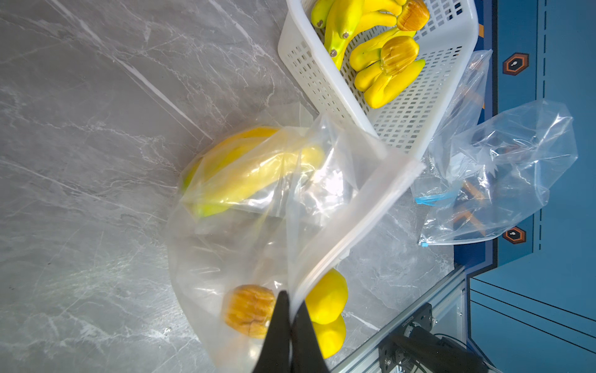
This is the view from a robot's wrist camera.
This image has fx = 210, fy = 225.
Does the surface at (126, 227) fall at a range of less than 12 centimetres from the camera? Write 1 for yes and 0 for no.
0
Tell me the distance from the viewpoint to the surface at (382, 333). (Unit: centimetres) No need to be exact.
Maybe 45 centimetres.
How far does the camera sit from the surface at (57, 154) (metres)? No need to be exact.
Roughly 0.19 metres.
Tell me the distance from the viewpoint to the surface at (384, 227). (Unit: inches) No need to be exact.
It's roughly 17 inches from the lens.
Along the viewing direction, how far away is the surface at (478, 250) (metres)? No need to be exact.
I'd estimate 0.61 metres.
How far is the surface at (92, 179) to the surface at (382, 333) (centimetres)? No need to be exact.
That's roughly 55 centimetres.
